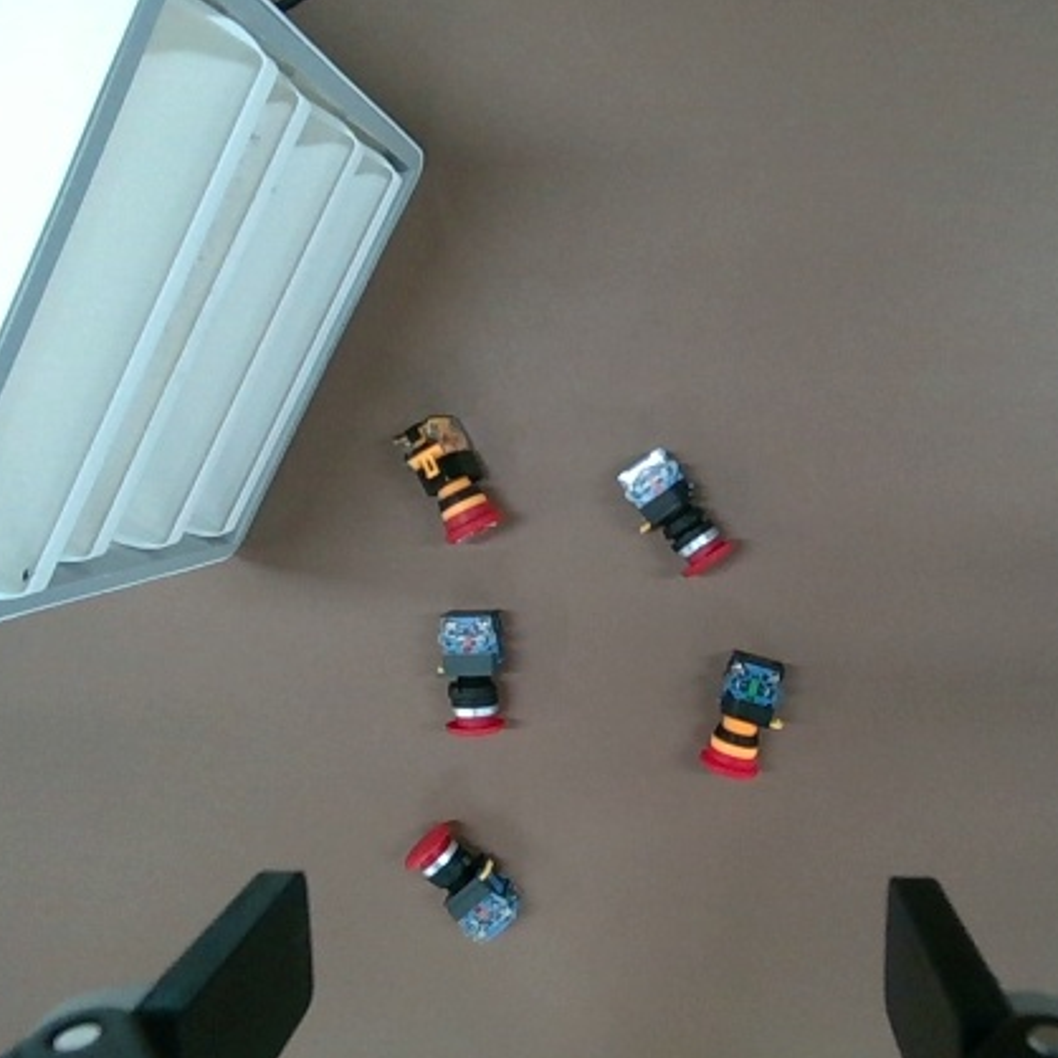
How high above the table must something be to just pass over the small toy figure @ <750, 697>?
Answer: 1.1 inches
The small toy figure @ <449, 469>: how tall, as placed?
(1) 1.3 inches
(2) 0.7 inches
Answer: 1
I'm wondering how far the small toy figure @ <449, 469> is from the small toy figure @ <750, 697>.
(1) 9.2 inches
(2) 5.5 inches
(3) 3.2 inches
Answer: 1
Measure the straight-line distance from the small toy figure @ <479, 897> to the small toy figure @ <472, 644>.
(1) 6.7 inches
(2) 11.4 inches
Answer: 1
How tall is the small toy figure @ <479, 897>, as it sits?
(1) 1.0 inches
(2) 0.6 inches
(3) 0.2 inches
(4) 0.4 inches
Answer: 1
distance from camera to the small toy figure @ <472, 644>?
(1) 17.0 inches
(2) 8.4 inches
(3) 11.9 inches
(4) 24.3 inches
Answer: 4
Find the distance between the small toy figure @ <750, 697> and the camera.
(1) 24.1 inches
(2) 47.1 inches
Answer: 1
